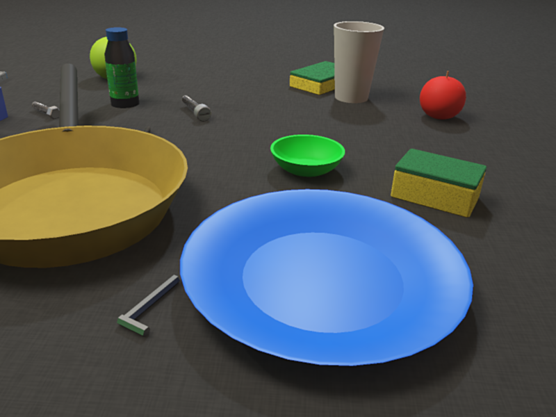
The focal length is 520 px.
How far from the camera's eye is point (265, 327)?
1.251ft

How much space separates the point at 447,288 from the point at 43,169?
0.452 meters

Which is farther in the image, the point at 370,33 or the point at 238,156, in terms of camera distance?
the point at 370,33

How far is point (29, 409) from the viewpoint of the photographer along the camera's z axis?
1.069 ft

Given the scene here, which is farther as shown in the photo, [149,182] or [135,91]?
[135,91]

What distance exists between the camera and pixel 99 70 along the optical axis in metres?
0.885

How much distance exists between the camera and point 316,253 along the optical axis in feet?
1.558

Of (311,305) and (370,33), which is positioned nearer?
(311,305)

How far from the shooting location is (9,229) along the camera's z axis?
19.41 inches

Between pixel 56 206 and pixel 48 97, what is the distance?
1.210 feet

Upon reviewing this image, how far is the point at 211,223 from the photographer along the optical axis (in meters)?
0.479

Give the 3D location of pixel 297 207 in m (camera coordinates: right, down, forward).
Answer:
(0.020, -0.001, 0.522)

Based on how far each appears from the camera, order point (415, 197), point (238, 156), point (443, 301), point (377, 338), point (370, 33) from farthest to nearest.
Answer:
point (370, 33) → point (238, 156) → point (415, 197) → point (443, 301) → point (377, 338)

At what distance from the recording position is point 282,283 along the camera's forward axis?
0.435 m

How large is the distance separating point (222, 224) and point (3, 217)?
218mm

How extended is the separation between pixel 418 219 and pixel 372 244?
0.050 m

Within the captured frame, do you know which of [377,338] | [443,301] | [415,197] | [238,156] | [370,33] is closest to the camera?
[377,338]

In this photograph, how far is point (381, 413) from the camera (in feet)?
1.089

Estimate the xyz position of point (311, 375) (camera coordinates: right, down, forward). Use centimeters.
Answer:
(2.3, 11.4, 35.7)

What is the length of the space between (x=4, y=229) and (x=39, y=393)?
0.698 feet

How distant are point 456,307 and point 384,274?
0.248ft

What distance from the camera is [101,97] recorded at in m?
0.835

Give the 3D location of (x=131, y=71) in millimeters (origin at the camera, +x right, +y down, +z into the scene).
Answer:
(-217, -204, 778)
